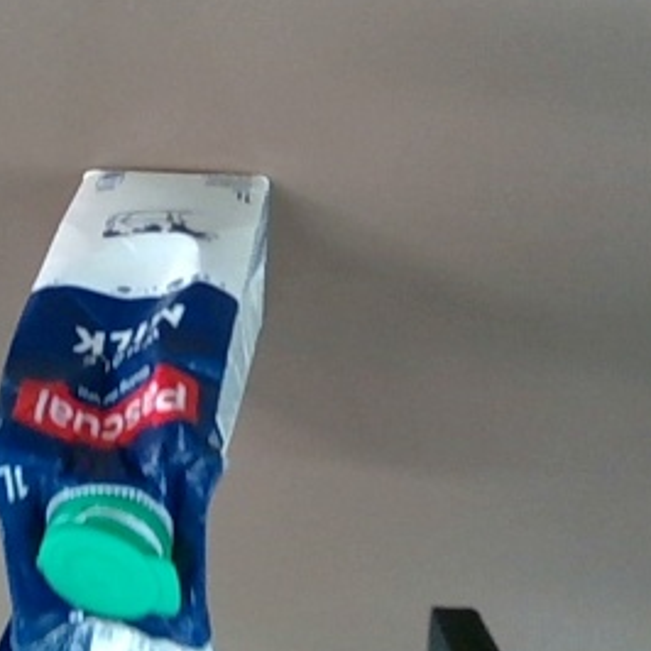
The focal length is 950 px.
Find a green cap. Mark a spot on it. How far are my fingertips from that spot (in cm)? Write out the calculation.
Where the fingertips would meet: at (159, 630), depth ≈ 16.4 cm
Green cap: at (104, 561), depth ≈ 21.7 cm
Ahead = object depth - fingertip depth = 21.7 - 16.4 = 5.3 cm
Right of the fingertips ≈ -1.6 cm
Down from the fingertips ≈ 0.4 cm
Distance = sqrt(ahead^2 + right^2 + down^2) = sqrt(5.3^2 + (-1.6)^2 + 0.4^2) = 5.6 cm
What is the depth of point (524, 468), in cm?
43.5
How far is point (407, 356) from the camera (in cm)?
41.2
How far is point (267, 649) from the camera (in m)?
0.502
